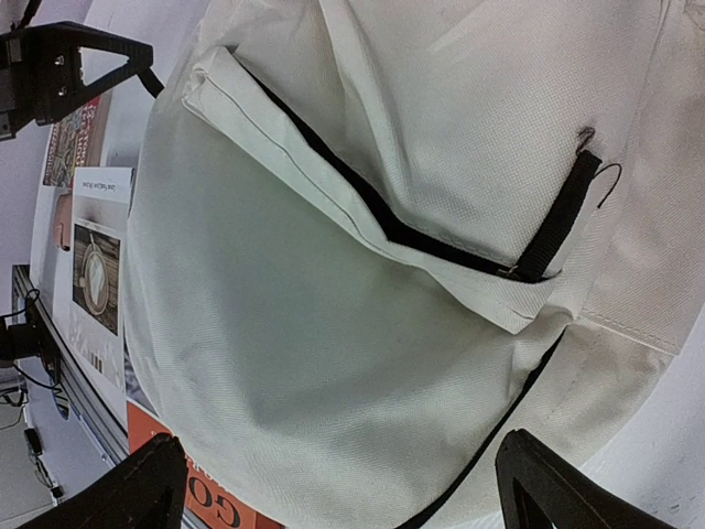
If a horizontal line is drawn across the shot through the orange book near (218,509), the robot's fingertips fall above it.
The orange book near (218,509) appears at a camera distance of 271 mm.
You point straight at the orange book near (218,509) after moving 111 mm to the left and 223 mm down.
